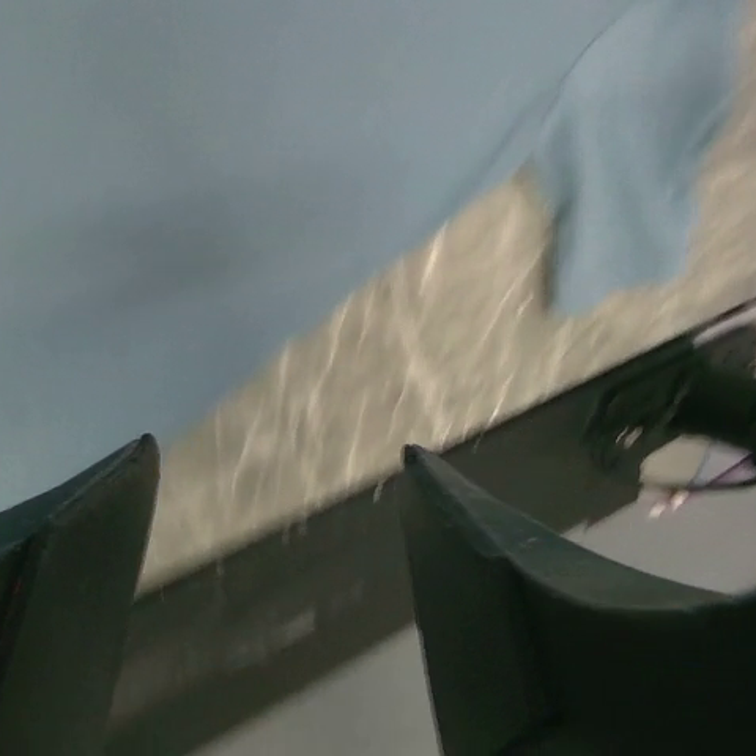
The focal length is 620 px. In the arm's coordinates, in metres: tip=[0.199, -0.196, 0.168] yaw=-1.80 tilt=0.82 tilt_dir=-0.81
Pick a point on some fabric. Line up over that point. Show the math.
Fabric: at (77, 208)
Where the gripper would land: (121, 355)
Offset right in the image ≈ -0.016 m
Offset up in the image ≈ 0.063 m
Image right, in the arm's axes = (cos(yaw), sin(yaw)) = (cos(-1.80), sin(-1.80)) = (-0.227, -0.974)
Image up, in the arm's axes = (-sin(yaw), cos(yaw)) = (0.974, -0.227)
Move = offset right × image right + offset up × image up = -0.016 × (-0.227, -0.974) + 0.063 × (0.974, -0.227) = (0.065, 0.001) m
Goal = tip + move = (0.199, -0.196) + (0.065, 0.001) = (0.264, -0.195) m
Length of the move = √(0.065² + 0.001²) = 0.065 m
Lined up before moving (within 0.02 m)? 0.065 ≥ 0.02, so no
